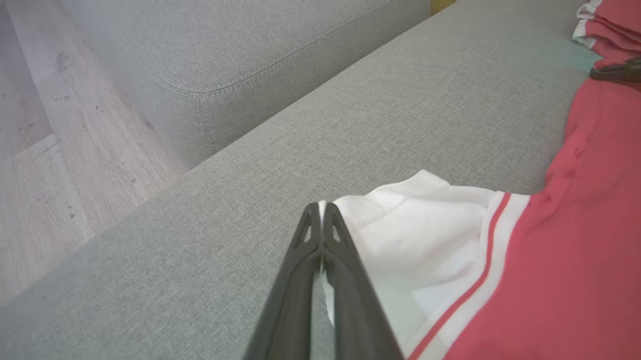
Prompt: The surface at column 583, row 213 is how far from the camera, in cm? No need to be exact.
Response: ~15 centimetres

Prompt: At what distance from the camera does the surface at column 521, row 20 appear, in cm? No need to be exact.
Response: ~30 centimetres

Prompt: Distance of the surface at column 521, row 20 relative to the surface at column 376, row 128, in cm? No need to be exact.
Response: ~29 centimetres

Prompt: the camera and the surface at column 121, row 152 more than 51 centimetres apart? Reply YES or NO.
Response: YES

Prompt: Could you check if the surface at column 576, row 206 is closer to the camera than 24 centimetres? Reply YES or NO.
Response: YES

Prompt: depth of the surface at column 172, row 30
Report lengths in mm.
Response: ~323 millimetres

